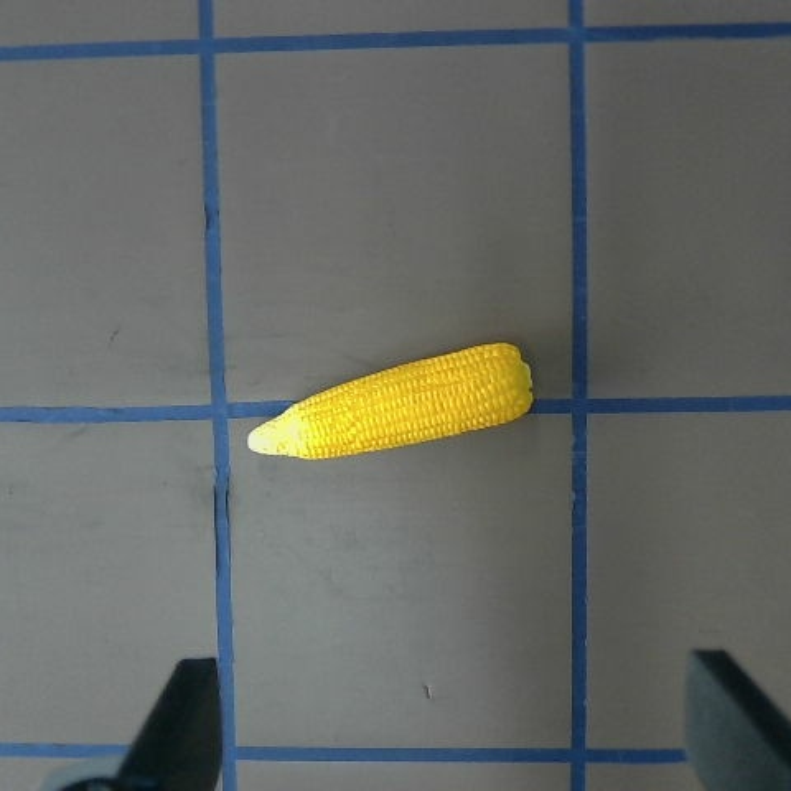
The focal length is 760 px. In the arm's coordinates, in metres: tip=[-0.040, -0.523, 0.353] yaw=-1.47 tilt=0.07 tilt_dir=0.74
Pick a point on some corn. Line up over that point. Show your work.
Corn: pixel (475, 388)
Going straight down, the gripper lands at: (427, 457)
Error right in the picture ≈ 0.029 m
Error up in the picture ≈ 0.048 m
Picture right, in the arm's axes = (cos(yaw), sin(yaw)) = (cos(-1.47), sin(-1.47)) = (0.101, -0.995)
Picture up, in the arm's axes = (-sin(yaw), cos(yaw)) = (0.995, 0.101)
Move = error right × picture right + error up × picture up = 0.029 × (0.101, -0.995) + 0.048 × (0.995, 0.101) = (0.051, -0.024) m
Goal = tip + move = (-0.040, -0.523) + (0.051, -0.024) = (0.011, -0.547) m
Distance to move = √(0.051² + (-0.024)²) = 0.056 m
Lined up before moving (within 0.02 m)? 0.056 ≥ 0.02, so no
